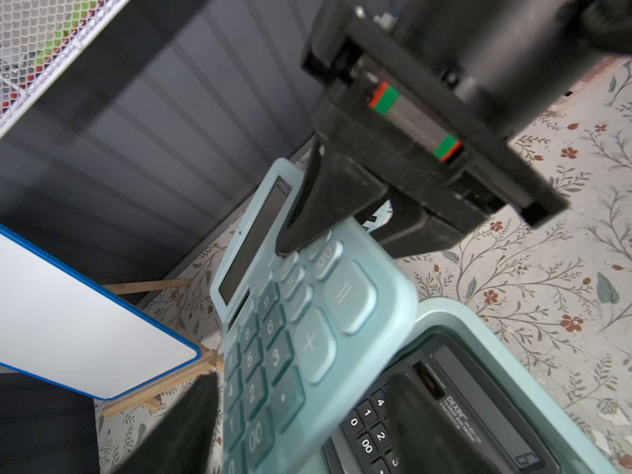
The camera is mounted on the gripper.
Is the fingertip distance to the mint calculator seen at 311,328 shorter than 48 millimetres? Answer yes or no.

yes

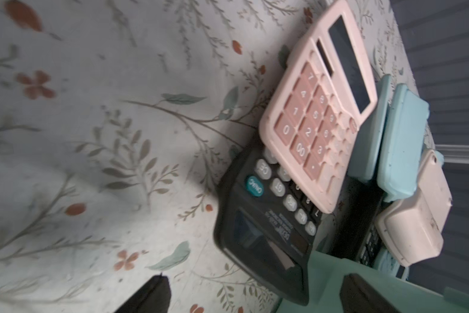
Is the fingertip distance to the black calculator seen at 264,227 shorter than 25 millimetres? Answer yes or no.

no

